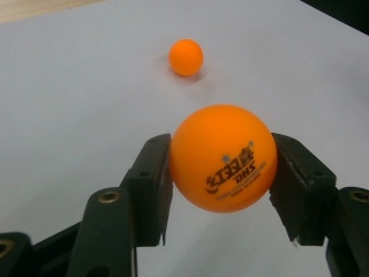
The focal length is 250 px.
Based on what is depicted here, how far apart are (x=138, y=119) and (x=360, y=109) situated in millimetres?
280

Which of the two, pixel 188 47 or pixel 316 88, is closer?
pixel 188 47

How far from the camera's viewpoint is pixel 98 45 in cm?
30.6

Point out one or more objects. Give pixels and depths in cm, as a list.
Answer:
- orange ping-pong ball (222, 157): 6.8 cm

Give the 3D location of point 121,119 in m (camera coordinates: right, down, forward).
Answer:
(-0.060, -0.018, 0.245)

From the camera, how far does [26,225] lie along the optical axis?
0.177 metres

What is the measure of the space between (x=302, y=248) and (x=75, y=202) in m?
0.180

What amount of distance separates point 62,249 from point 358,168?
0.284m

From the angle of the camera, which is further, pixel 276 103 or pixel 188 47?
pixel 276 103

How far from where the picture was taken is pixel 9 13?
1.170ft

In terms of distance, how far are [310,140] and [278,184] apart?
217mm

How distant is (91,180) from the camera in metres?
0.204

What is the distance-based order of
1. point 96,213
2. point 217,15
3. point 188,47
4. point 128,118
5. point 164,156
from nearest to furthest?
point 96,213, point 164,156, point 128,118, point 188,47, point 217,15

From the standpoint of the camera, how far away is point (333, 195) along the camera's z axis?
6.3cm

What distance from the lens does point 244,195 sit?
0.234 ft

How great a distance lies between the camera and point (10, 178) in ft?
0.641

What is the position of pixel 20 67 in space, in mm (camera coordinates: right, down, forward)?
(-170, -73, 265)

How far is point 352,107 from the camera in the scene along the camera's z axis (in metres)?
0.311
